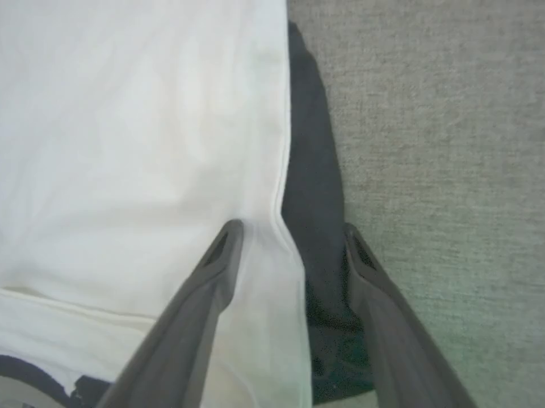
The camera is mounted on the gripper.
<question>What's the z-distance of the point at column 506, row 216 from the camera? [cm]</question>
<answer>7.6 cm.</answer>
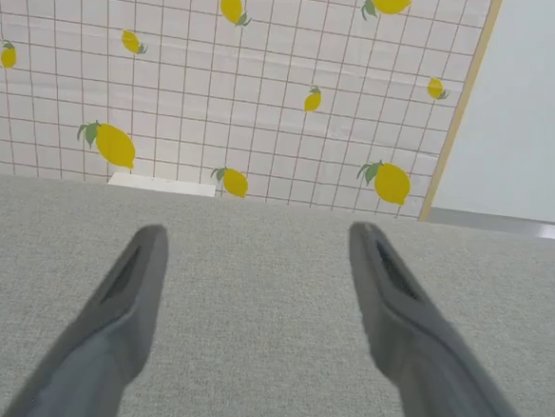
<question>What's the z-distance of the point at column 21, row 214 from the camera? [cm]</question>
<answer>39.5 cm.</answer>
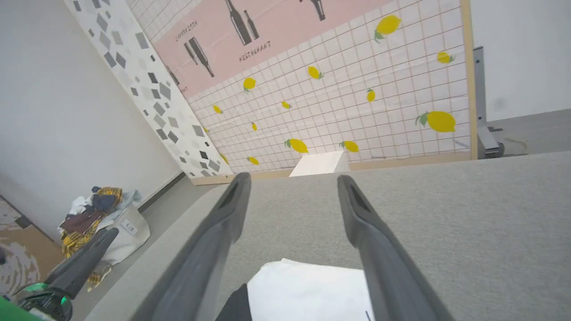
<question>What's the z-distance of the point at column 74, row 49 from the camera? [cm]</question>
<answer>148.8 cm.</answer>
